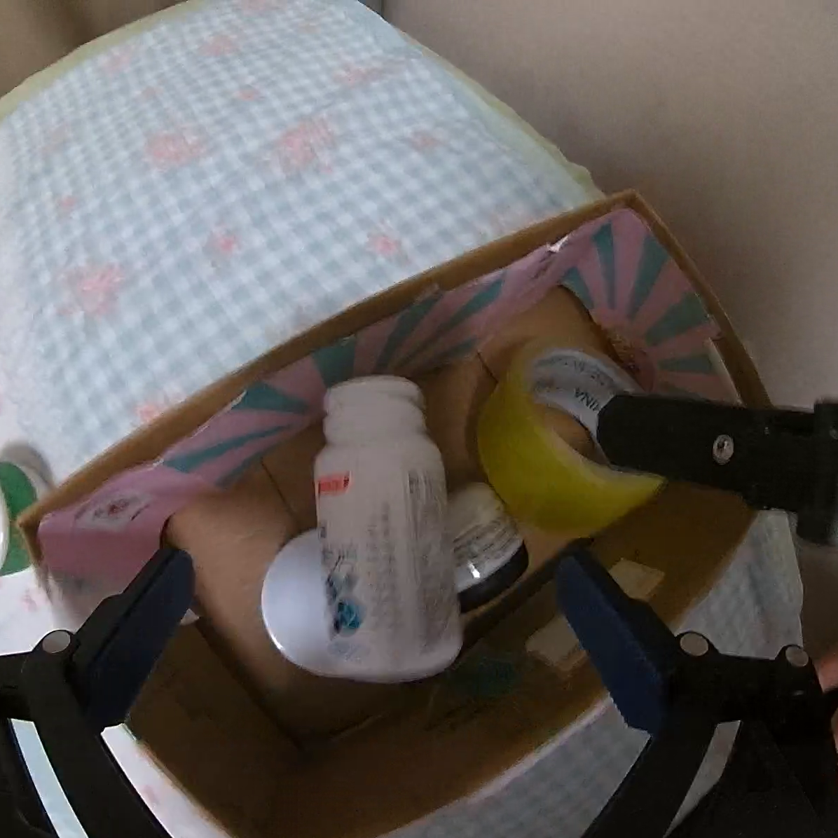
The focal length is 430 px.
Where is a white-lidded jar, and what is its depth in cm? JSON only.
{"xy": [378, 469], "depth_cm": 14.8}
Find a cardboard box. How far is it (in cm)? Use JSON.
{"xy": [308, 766], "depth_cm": 17.0}
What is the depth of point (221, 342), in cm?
22.6
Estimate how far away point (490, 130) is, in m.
0.264
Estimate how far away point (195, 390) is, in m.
0.221
